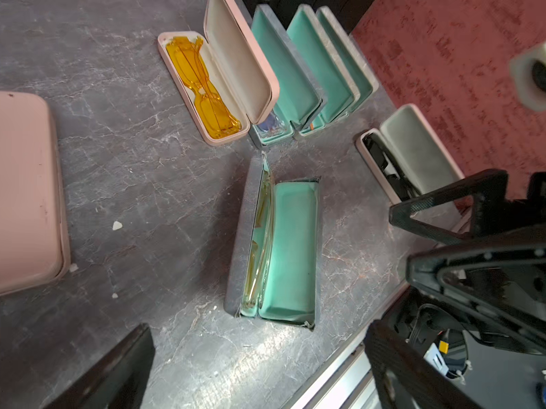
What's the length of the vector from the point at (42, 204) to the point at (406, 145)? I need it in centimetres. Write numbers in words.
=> fifty-three centimetres
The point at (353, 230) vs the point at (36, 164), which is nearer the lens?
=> the point at (36, 164)
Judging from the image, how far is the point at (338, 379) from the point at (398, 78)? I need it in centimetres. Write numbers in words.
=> sixty-three centimetres
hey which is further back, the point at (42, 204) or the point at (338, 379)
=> the point at (338, 379)
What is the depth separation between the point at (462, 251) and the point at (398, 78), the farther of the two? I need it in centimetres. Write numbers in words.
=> forty-eight centimetres
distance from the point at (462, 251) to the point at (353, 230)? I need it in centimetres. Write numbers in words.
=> twenty-six centimetres
